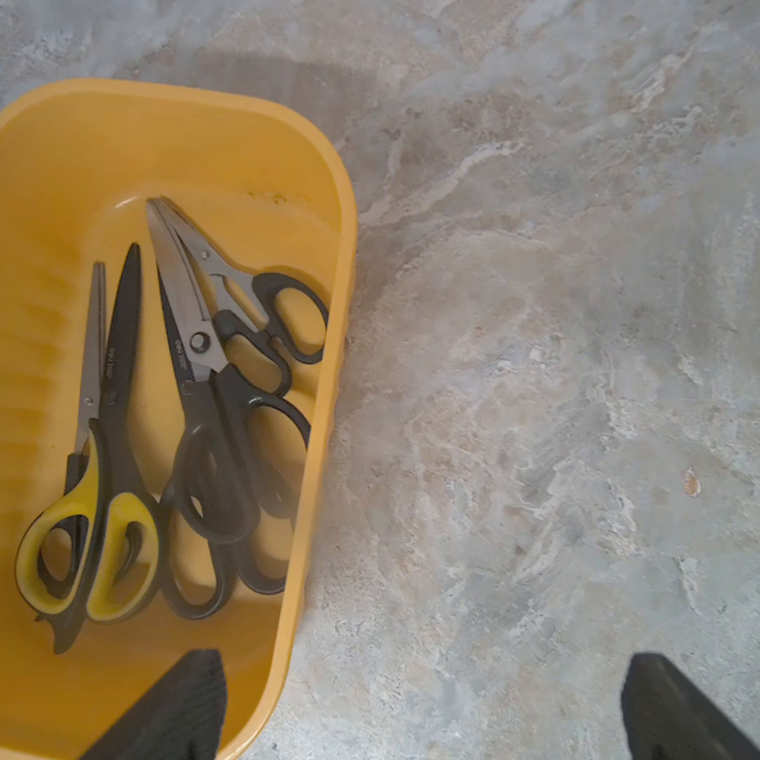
Could you estimate how far the large scissors at (97, 585) is from the fingertips of the gripper? Use cm. Answer in a sentence.
The distance separating the large scissors at (97, 585) from the fingertips is 21.8 centimeters.

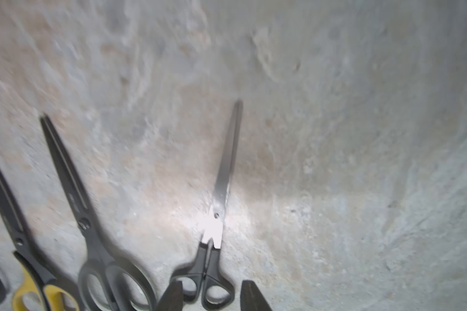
Could you estimate how far the large all-black scissors at (106, 266) is from the fingertips of the gripper? Use cm. Answer in a sentence.
The distance separating the large all-black scissors at (106, 266) from the fingertips is 11.0 centimeters.

